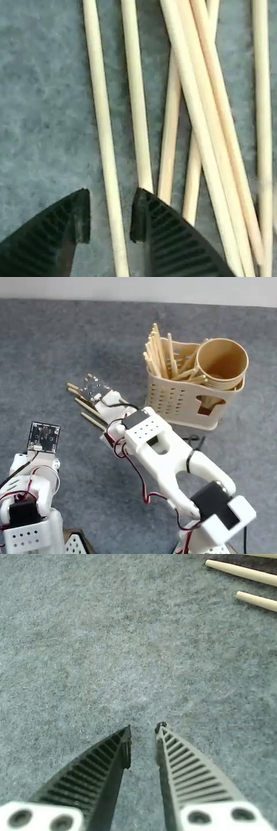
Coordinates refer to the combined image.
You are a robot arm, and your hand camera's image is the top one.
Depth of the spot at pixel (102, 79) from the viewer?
137 millimetres
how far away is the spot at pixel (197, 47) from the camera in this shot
141 millimetres
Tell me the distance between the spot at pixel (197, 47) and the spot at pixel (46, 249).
98 millimetres
